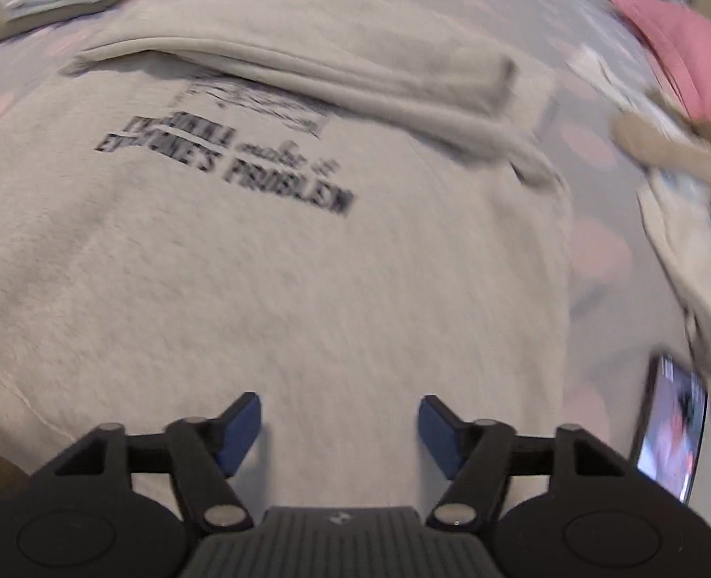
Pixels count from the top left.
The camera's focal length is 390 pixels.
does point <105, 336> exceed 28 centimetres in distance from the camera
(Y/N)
N

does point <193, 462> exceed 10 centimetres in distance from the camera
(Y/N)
N

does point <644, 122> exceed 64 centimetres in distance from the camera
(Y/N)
N

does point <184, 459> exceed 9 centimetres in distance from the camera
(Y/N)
N

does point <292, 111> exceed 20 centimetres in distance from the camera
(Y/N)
Y

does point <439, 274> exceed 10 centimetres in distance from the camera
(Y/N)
Y

